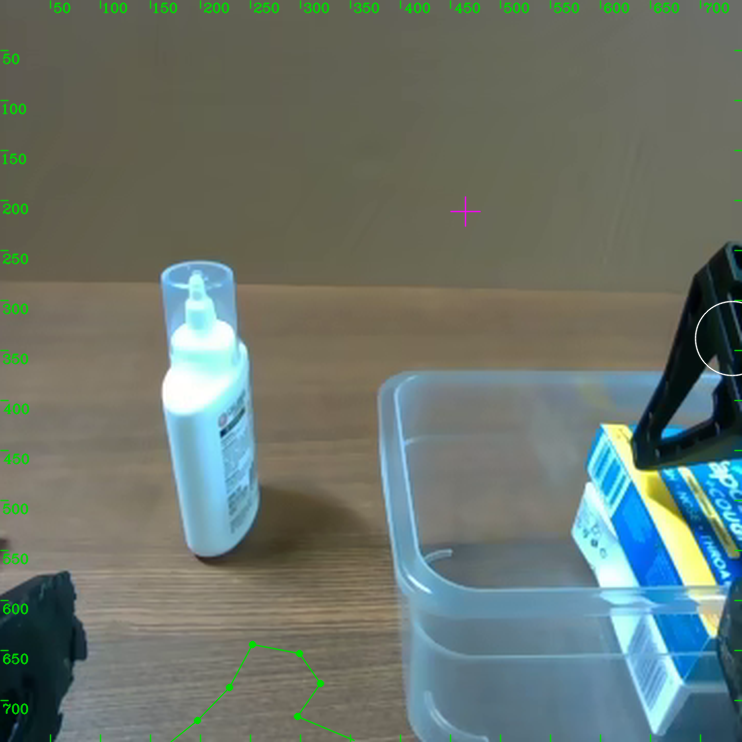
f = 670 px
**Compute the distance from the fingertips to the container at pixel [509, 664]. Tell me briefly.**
approx 142 mm

